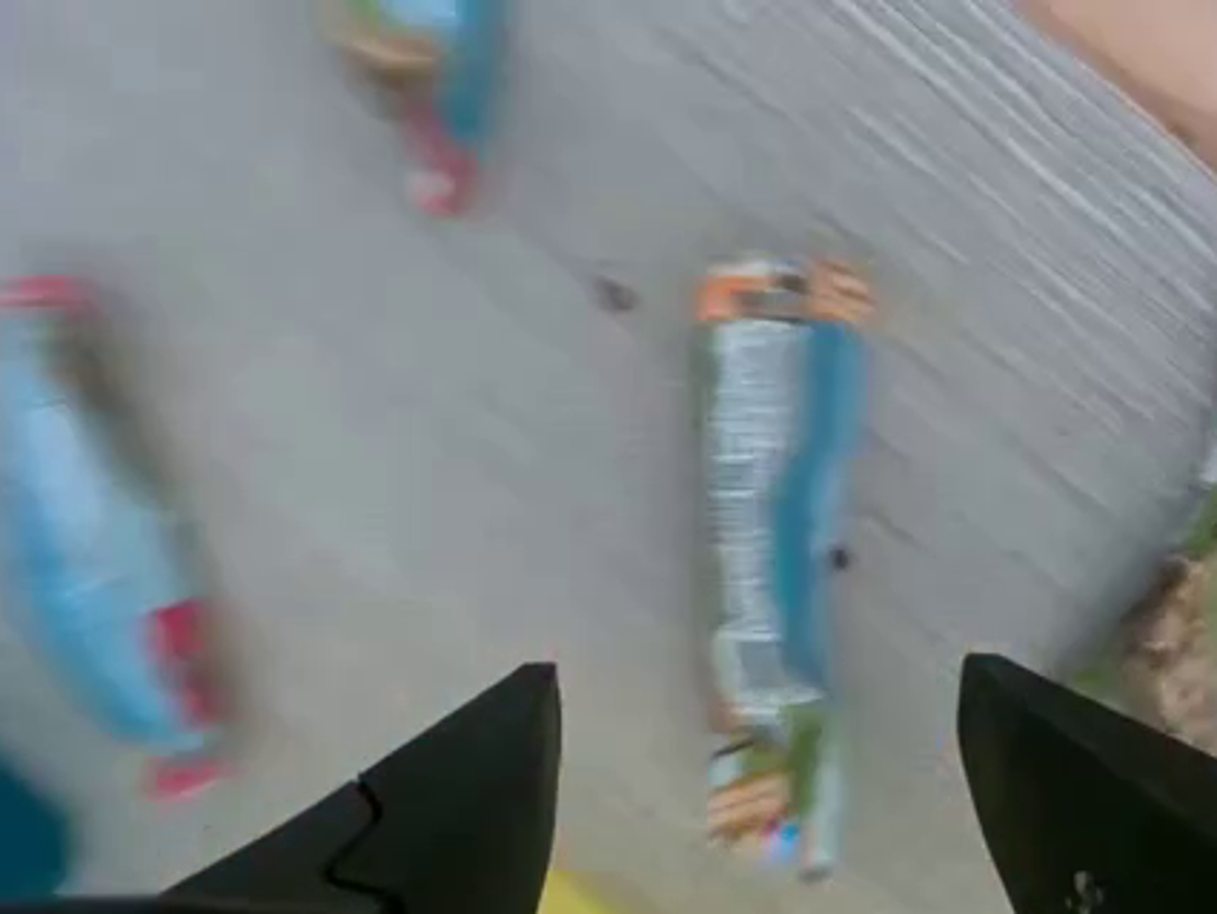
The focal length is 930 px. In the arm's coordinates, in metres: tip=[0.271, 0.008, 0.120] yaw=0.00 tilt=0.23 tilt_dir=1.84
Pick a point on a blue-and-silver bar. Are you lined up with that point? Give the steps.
Blue-and-silver bar: at (768, 585)
Spot straight below the gripper: (743, 546)
Error right in the image ~ 0.006 m
Error up in the image ~ -0.010 m
Image right, in the arm's axes = (cos(yaw), sin(yaw)) = (cos(0.00), sin(0.00)) = (1.000, 0.000)
Image up, in the arm's axes = (-sin(yaw), cos(yaw)) = (0.000, 1.000)
Move = error right * image right + error up * image up = 0.006 * (1.000, 0.000) + (-0.010) * (0.000, 1.000) = (0.006, -0.010) m
Goal = tip + move = (0.271, 0.008) + (0.006, -0.010) = (0.277, -0.002) m
Distance to move = sqrt(0.006**2 + (-0.010)**2) = 0.012 m
Lined up (within 0.02 m)? 0.012 < 0.02, so yes
